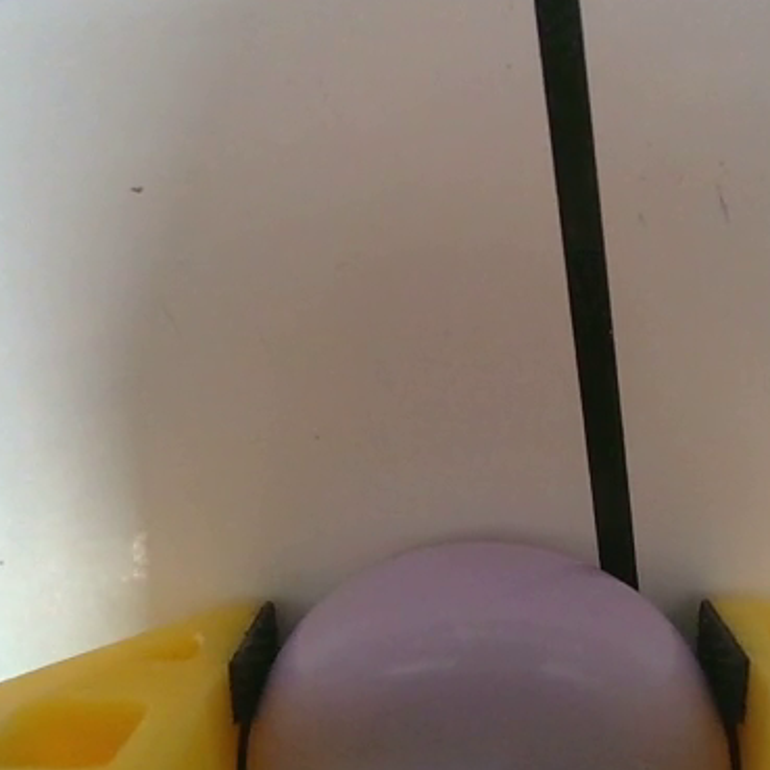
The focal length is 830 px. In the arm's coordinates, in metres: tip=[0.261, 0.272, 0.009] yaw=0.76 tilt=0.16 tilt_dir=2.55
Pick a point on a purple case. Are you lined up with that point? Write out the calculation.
Purple case: pixel (478, 754)
Going straight down, the gripper lands at: (485, 648)
Offset right in the picture ≈ 0.000 m
Offset up in the picture ≈ -0.001 m
Picture right, in the arm's axes = (cos(yaw), sin(yaw)) = (cos(0.76), sin(0.76)) = (0.725, 0.689)
Picture up, in the arm's axes = (-sin(yaw), cos(yaw)) = (-0.689, 0.725)
Move = offset right × picture right + offset up × picture up = 0.000 × (0.725, 0.689) + (-0.001) × (-0.689, 0.725) = (0.001, -0.001) m
Target = tip + move = (0.261, 0.272) + (0.001, -0.001) = (0.262, 0.271) m
Length of the move = √(0.001² + (-0.001)²) = 0.001 m
Lined up (within 0.02 m)? 0.001 < 0.02, so yes
